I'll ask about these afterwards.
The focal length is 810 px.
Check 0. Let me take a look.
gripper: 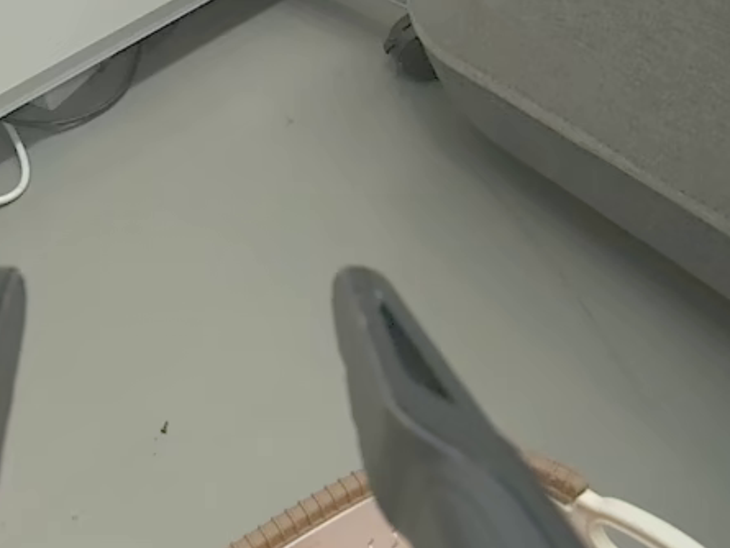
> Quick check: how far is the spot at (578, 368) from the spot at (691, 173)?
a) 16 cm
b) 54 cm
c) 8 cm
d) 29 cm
a)
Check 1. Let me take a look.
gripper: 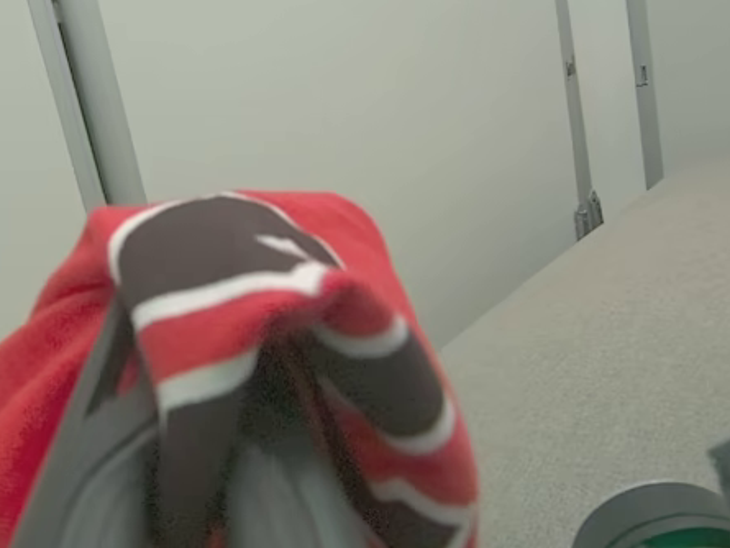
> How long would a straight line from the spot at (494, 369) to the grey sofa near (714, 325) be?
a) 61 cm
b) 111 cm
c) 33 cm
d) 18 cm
d)
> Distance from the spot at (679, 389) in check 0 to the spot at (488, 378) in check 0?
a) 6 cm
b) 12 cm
b)
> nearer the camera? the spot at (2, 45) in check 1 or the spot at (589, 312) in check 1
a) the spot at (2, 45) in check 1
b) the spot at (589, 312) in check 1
a)
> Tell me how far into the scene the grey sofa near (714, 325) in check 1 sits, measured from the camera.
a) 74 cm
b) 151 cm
a)
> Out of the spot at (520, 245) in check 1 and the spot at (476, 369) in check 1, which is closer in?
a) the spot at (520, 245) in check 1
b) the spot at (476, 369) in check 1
b)
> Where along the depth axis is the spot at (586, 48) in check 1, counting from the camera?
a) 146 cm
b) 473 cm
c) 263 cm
a)
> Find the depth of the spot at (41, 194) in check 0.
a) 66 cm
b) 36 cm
a)
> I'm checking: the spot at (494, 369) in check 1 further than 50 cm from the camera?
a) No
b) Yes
b)
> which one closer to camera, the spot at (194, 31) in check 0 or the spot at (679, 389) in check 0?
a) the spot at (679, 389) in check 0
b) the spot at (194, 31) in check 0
a)
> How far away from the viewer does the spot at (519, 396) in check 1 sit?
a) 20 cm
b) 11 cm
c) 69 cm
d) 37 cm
c)
